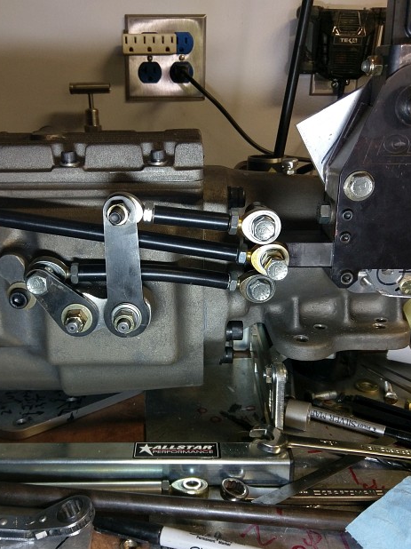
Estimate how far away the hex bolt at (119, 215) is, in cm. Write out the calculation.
Edges: (117, 202), (117, 225)
Physical size ≈ 1.6 cm
Size in pixels = 225 − 202 = 23 px
Focal length ≈ 560 px
Distance from the camera = focal length × physical size / size in pixels = 560 × 1.6 / 23 = 39.0 cm
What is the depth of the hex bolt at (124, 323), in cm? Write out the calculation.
Edges: (114, 324), (137, 324)
Physical size ≈ 1.7 cm
Size in pixels = 137 − 114 = 23 px
Distance from the camera = focal length × physical size / size in pixels = 560 × 1.7 / 23 = 41.4 cm
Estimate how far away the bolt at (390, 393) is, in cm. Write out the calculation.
Edges: (388, 381), (389, 403)
Physical size ≈ 2.4 cm
Size in pixels = √((389 − 388)² + (403 − 381)²) = 22 px
Distance from the camera = focal length × physical size / size in pixels = 560 × 2.4 / 22 = 61.1 cm
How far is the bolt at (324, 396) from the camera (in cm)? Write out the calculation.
Edges: (311, 398), (341, 394)
Physical size ≈ 3.3 cm
Size in pixels = √((341 − 311)² + (398 − 394)²) = 30 px
Distance from the camera = focal length × physical size / size in pixels = 560 × 3.3 / 30 = 61.6 cm
